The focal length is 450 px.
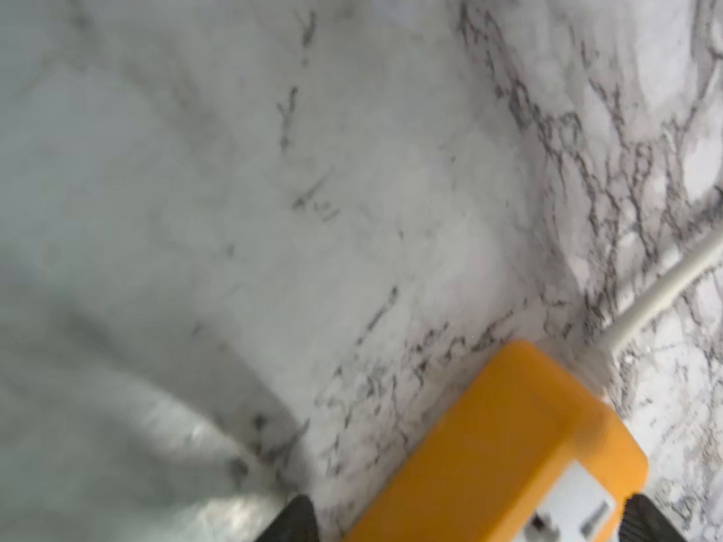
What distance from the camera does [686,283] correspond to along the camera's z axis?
0.130 m

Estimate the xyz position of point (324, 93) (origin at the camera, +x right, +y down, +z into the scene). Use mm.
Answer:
(-5, -28, 78)

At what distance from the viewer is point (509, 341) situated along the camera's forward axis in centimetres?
11.6

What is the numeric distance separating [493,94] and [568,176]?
0.031 meters

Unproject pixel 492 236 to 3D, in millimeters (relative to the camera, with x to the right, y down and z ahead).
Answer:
(31, -8, 102)

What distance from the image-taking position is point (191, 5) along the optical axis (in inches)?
2.69

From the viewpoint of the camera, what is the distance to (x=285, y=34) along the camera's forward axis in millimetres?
73

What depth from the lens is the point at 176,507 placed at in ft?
0.316

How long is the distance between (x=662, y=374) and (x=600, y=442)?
85 millimetres

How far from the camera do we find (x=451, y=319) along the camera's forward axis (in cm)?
10.6

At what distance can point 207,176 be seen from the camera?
0.077m

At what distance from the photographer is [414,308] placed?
10.1 centimetres

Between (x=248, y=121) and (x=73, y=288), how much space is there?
0.034 meters

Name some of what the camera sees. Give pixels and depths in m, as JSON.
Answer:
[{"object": "orange power strip", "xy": [484, 480], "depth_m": 0.100}]

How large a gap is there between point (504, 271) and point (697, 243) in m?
0.086

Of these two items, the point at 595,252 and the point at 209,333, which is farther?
the point at 595,252

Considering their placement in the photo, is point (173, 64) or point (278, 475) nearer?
point (173, 64)

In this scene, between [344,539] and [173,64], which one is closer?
[173,64]
